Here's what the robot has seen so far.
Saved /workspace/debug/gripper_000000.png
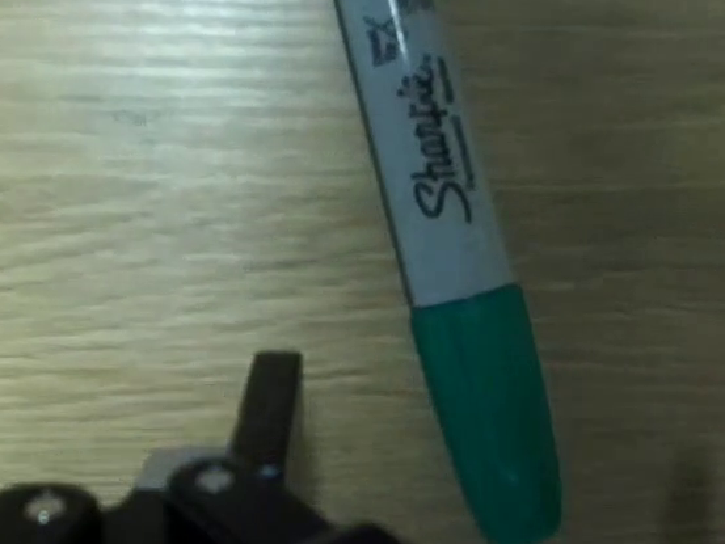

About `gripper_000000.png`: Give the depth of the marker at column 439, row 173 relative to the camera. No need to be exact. 19 centimeters
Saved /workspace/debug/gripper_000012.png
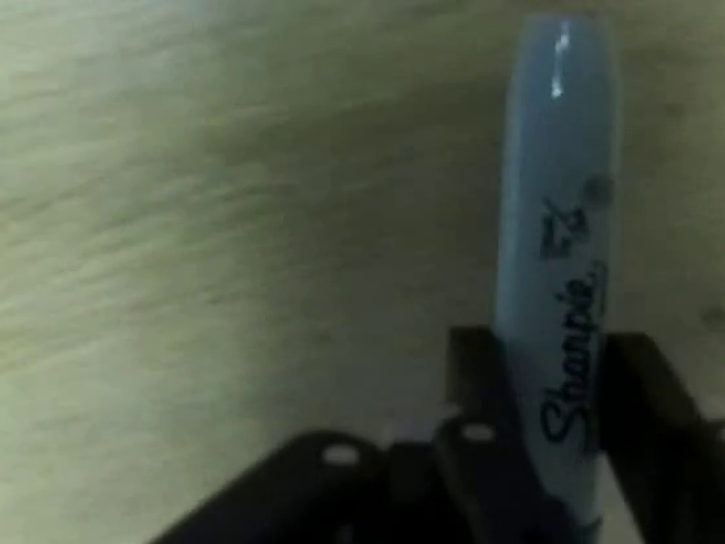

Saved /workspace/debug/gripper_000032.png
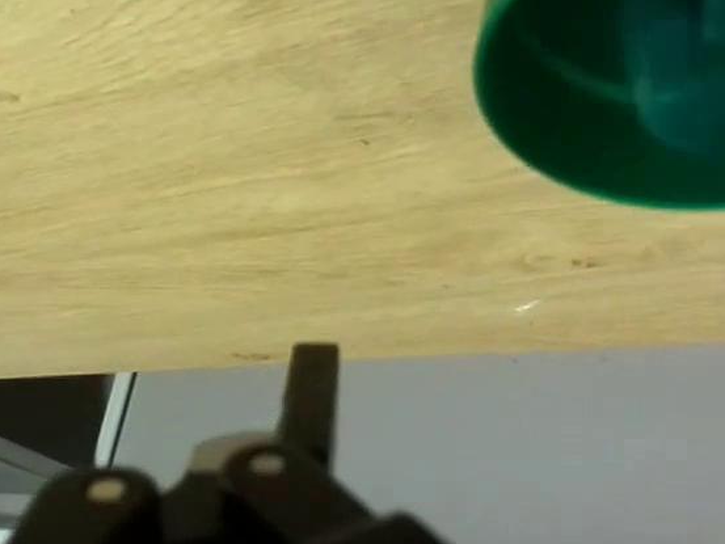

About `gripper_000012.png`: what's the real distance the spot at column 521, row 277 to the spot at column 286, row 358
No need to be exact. 10 centimeters
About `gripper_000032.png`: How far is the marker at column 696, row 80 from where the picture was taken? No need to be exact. 17 centimeters
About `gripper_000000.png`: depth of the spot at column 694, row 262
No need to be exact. 21 centimeters
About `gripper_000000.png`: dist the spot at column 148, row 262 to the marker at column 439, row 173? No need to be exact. 6 centimeters
